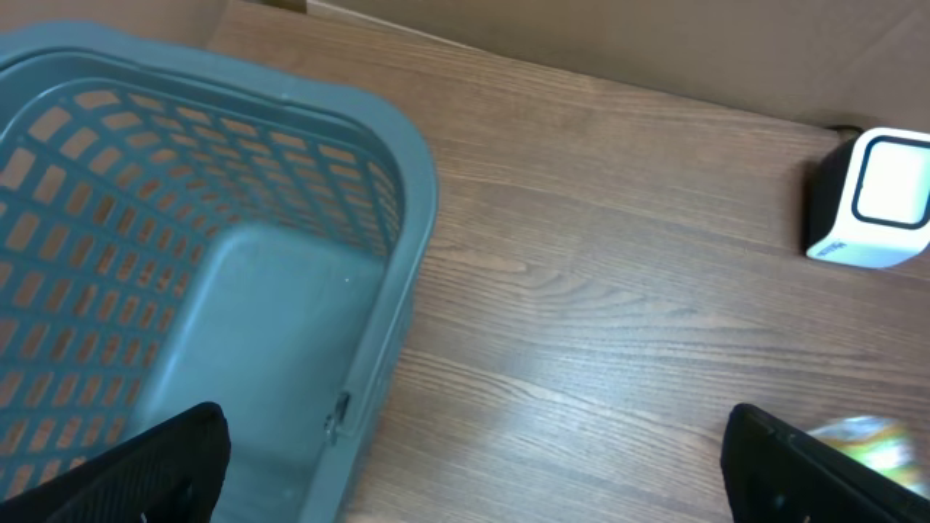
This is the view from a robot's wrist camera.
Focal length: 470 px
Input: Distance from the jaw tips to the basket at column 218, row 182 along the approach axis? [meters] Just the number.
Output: 0.341
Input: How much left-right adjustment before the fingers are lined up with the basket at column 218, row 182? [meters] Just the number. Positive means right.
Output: -0.225
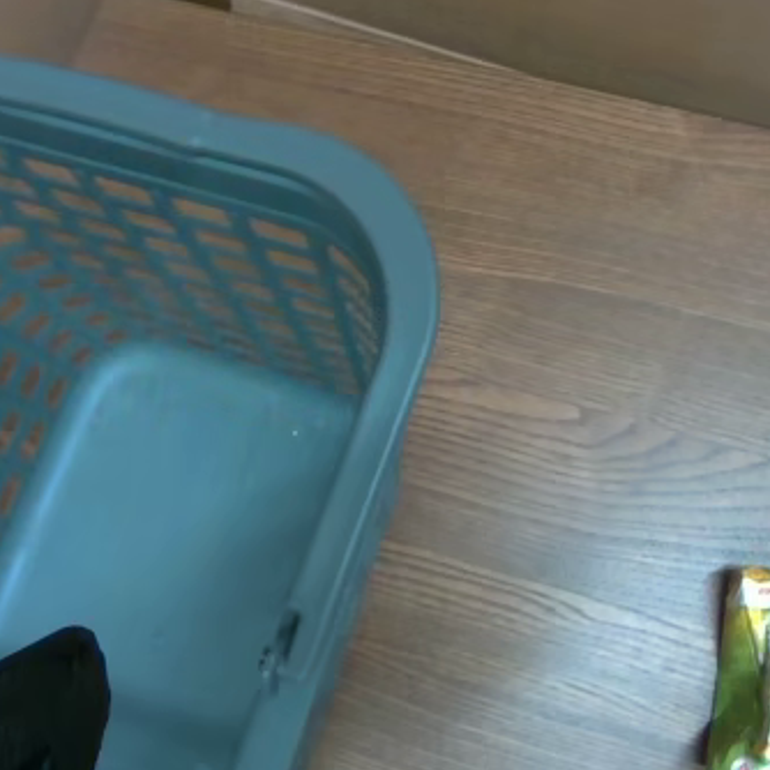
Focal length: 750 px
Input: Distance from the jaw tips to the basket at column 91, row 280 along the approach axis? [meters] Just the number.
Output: 0.340
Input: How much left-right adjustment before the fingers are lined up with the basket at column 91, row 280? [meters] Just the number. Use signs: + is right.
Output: -0.224
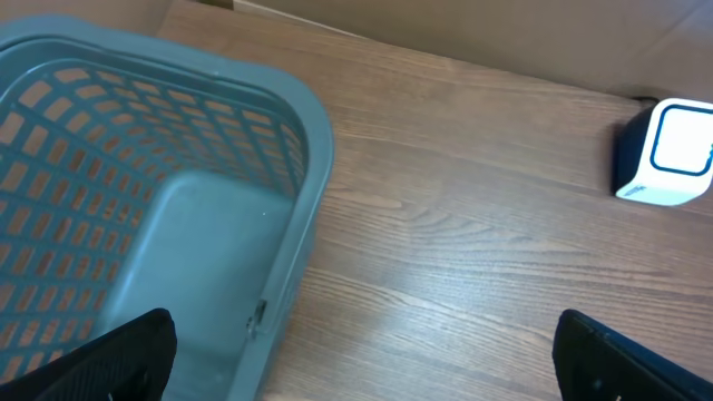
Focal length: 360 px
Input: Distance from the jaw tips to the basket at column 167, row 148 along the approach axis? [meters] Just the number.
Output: 0.354
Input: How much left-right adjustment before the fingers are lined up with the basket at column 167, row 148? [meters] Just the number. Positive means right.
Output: -0.235
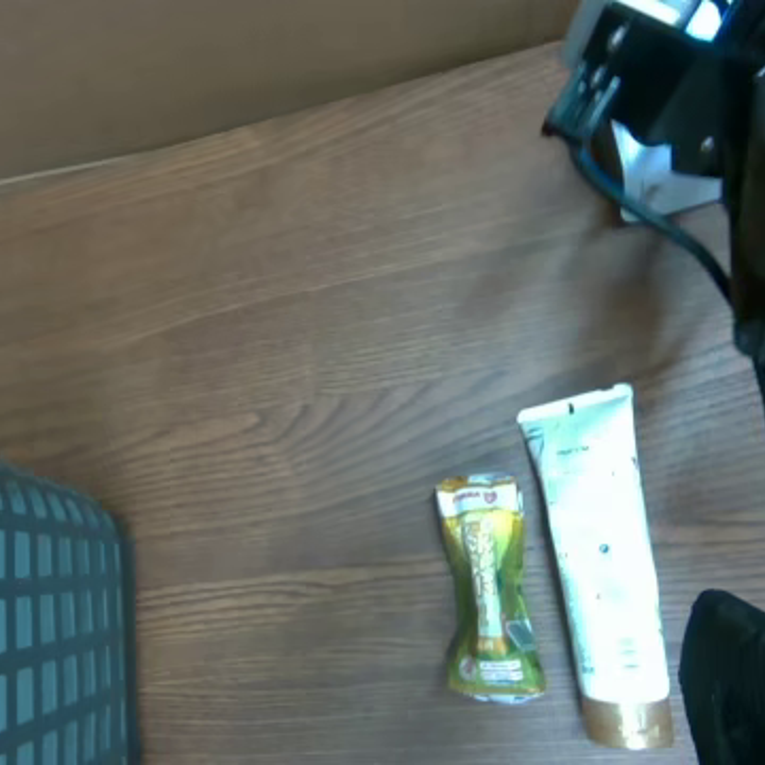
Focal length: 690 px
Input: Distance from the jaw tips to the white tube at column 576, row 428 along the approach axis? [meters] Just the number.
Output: 0.316
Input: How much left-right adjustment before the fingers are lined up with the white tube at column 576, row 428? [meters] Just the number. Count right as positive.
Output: 0.172
